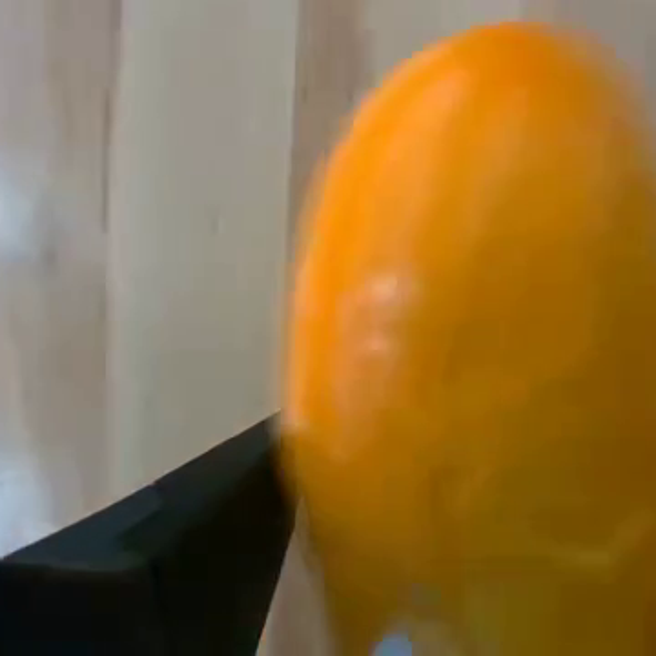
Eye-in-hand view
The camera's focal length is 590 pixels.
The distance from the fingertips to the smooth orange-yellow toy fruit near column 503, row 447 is 3.8 centimeters.
